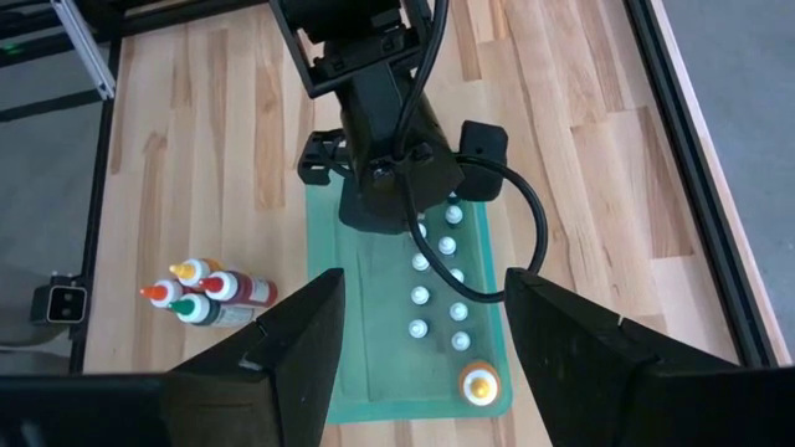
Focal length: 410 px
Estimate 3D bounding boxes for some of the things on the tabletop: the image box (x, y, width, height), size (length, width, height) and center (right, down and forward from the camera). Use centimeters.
glue bottle: [169, 258, 53, 29]; [3.0, 2.4, 10.8]; [-19.4, 5.7, 43.7] cm

